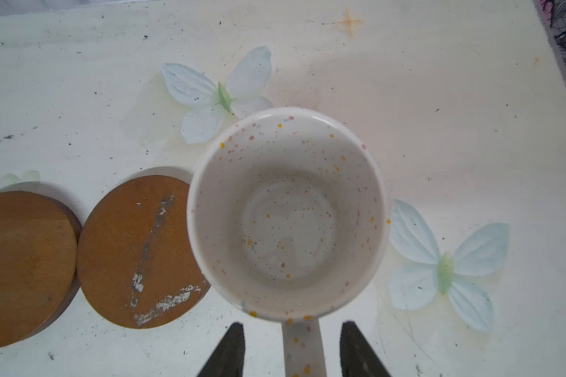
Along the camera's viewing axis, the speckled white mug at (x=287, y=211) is 19.5cm out.
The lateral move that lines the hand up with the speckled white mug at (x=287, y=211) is 0.2cm left.
